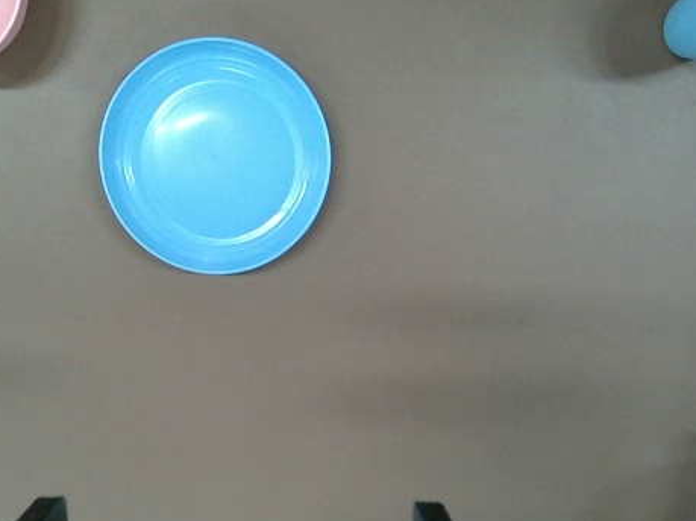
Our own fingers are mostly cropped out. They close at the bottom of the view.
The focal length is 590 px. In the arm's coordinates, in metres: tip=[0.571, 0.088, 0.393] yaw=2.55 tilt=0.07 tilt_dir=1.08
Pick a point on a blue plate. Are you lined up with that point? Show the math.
Blue plate: pixel (217, 153)
Spot straight below the gripper: (265, 285)
Error right in the image ≈ -0.041 m
Error up in the image ≈ 0.122 m
Image right, in the arm's axes = (cos(yaw), sin(yaw)) = (cos(2.55), sin(2.55)) = (-0.830, 0.558)
Image up, in the arm's axes = (-sin(yaw), cos(yaw)) = (-0.558, -0.830)
Move = error right * image right + error up * image up = -0.041 * (-0.830, 0.558) + 0.122 * (-0.558, -0.830) = (-0.034, -0.124) m
Target = tip + move = (0.571, 0.088) + (-0.034, -0.124) = (0.537, -0.036) m
Length of the move = sqrt((-0.034)^2 + (-0.124)^2) = 0.129 m
Lined up (within 0.02 m)? 0.129 >= 0.02, so no
